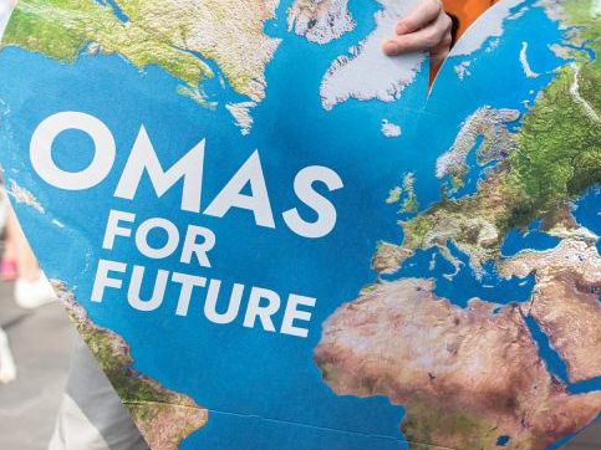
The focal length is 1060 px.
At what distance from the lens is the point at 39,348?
4.71 metres

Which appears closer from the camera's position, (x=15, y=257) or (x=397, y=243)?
(x=397, y=243)

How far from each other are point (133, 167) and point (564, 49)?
0.63 meters

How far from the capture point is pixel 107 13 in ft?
4.98

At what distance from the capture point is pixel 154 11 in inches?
59.2

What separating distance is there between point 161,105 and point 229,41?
0.13 metres

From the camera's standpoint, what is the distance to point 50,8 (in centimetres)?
154

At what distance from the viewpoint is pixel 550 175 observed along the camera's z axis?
144 cm

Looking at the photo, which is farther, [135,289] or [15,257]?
[15,257]

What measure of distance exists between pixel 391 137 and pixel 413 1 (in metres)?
0.20

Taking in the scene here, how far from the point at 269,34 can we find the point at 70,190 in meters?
0.36

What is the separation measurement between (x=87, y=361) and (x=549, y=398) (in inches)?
34.6

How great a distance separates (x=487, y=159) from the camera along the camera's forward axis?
1475mm

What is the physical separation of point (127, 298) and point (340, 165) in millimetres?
365

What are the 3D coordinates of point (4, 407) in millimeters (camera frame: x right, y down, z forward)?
(-1065, 665, 4107)

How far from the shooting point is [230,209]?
1.54 metres

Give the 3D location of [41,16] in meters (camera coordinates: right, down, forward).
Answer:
(-0.35, -0.29, 1.54)

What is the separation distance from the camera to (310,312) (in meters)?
1.56

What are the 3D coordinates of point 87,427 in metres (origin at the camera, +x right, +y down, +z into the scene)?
(-0.37, 0.36, 1.99)

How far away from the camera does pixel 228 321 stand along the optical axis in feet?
5.18

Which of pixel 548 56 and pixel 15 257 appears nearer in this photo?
pixel 548 56
